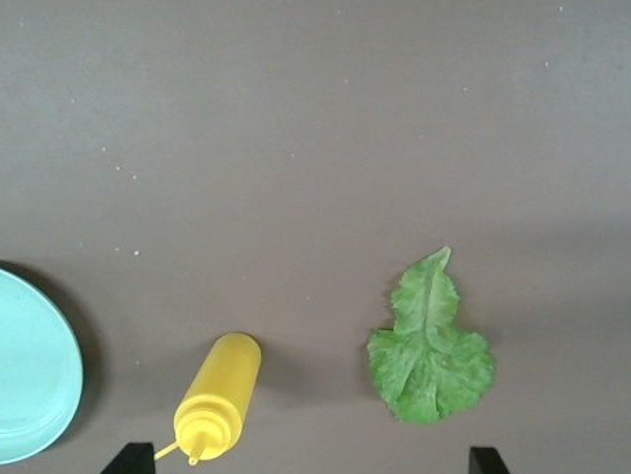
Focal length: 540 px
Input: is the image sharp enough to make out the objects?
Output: Yes, it's a bit soft and grainy, but the objects are easy to make out.
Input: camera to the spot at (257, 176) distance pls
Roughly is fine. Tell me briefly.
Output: The z-distance from the camera to the spot at (257, 176) is 19 inches.
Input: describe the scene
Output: A yellow squeeze bottle and a green lettuce leaf lie on a plain grey-brown surface, with a turquoise round dish partly cut off at the left edge. A few small white specks are scattered on the surface, and two black gripper tips show at the bottom edge.
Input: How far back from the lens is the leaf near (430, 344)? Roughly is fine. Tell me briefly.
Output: The leaf near (430, 344) lies at roughly 19 inches from the camera.
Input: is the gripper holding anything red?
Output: No, nothing red in view.
